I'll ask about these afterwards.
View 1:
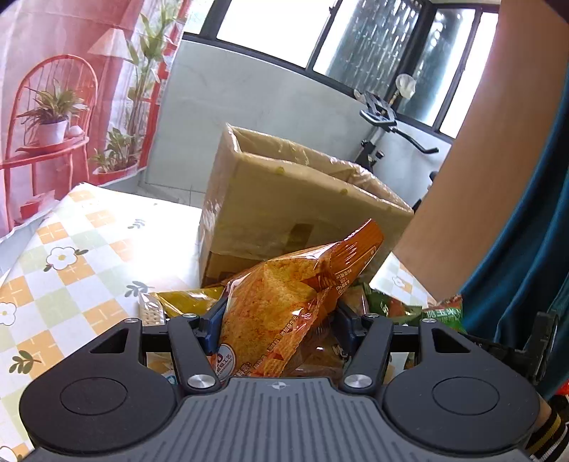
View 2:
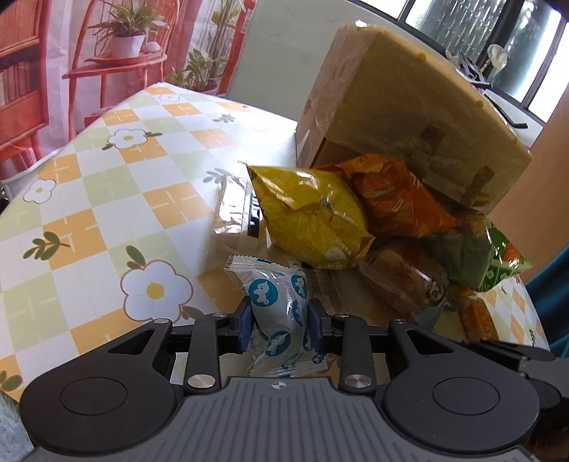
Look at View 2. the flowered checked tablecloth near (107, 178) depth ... 0.21 metres.
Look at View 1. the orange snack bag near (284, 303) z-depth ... 0.12 metres.
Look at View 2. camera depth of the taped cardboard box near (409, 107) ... 0.20 metres.
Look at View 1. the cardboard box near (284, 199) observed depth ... 0.27 metres.
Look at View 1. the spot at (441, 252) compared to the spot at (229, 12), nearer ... The spot at (441, 252).
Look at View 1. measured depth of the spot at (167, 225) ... 0.42 metres.
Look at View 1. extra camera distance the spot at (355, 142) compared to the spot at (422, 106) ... 0.32 metres.
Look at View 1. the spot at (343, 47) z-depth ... 1.47 metres.
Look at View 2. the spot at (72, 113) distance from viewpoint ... 0.54 metres.
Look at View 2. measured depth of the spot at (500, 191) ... 0.25 metres.
